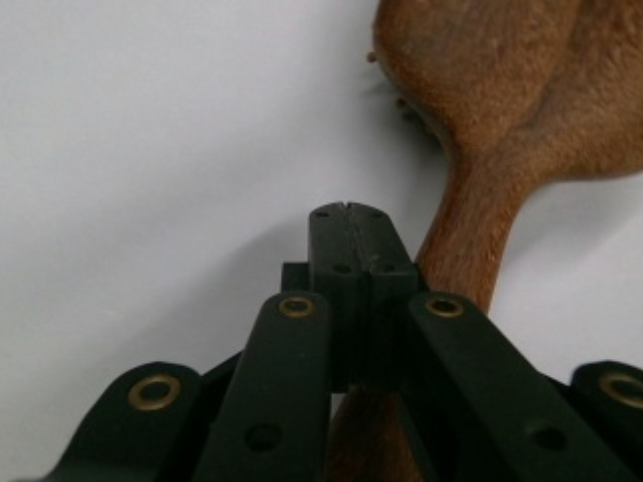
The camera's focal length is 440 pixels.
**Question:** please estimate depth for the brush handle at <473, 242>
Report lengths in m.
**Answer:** 0.096

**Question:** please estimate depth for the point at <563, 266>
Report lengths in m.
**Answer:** 0.131

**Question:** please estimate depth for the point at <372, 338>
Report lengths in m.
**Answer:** 0.081

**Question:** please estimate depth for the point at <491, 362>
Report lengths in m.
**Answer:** 0.062

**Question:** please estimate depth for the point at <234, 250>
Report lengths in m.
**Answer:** 0.120

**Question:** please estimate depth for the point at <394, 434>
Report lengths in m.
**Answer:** 0.089

